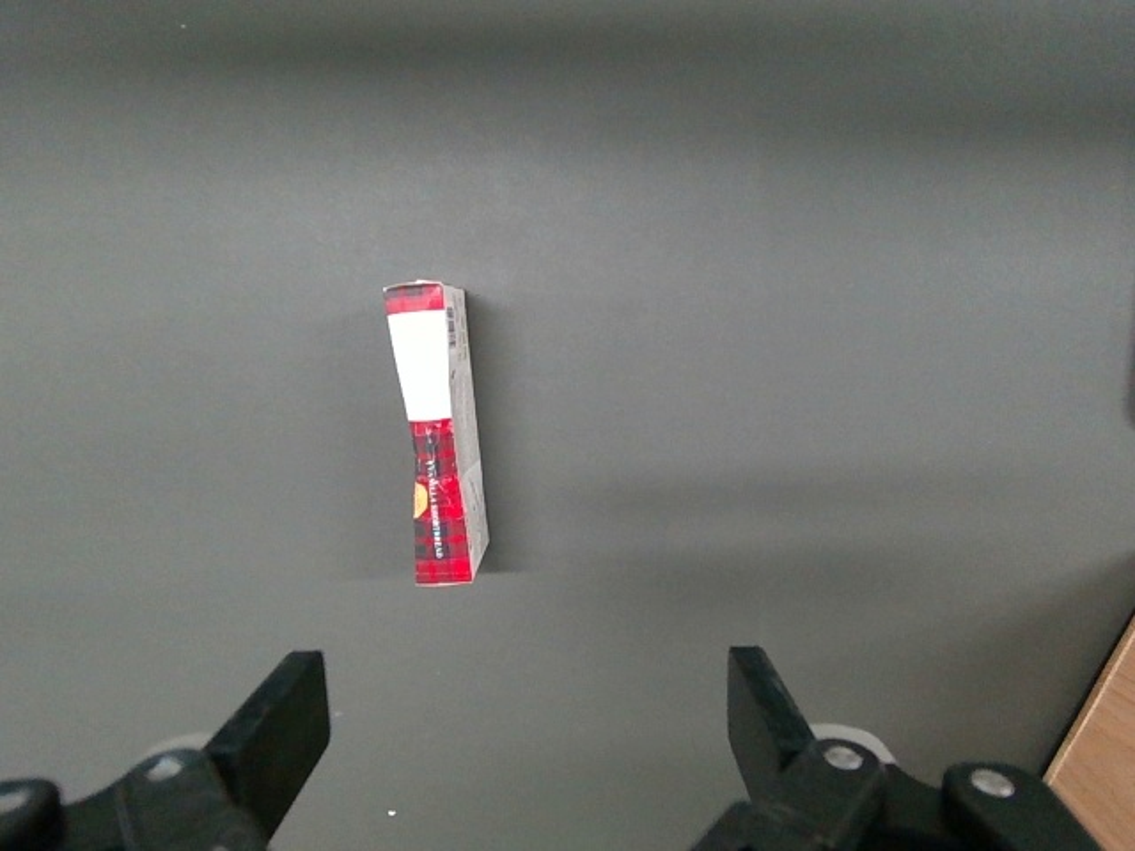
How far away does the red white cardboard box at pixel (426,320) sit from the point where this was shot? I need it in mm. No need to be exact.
Somewhere near 435 millimetres.
